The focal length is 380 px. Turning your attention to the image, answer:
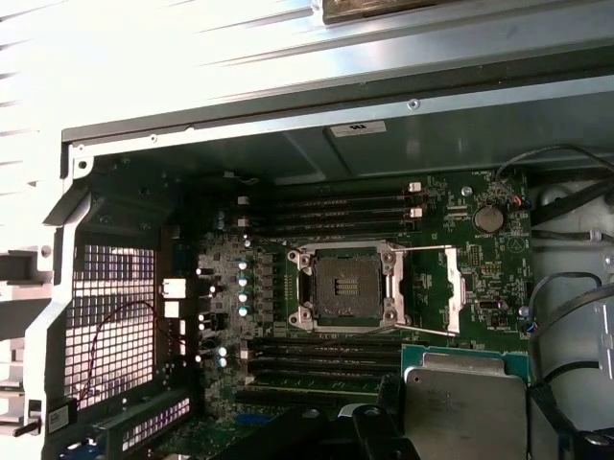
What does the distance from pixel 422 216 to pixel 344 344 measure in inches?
5.09

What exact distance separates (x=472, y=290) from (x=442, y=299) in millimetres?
24

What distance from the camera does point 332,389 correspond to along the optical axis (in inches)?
12.75

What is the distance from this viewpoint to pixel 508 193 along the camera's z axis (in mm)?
299

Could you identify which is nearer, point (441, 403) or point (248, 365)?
point (441, 403)

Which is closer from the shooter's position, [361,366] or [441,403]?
[441,403]

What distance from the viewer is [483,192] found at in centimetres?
30.8

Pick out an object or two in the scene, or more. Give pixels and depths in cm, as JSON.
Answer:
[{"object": "cpu", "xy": [467, 406], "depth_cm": 14.3}]

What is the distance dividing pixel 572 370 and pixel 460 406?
22.4 cm

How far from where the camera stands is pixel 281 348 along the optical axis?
0.347 meters

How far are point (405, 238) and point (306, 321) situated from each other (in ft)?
0.373

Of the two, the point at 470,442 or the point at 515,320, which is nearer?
the point at 470,442

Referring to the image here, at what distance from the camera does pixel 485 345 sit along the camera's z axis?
0.300m

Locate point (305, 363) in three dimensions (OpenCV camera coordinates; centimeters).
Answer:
(-0.1, 11.5, 34.0)

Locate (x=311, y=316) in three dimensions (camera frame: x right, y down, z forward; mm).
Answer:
(5, 72, 339)

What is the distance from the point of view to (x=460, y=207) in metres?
0.312

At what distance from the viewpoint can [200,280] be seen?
35.8cm

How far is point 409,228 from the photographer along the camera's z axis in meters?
0.320
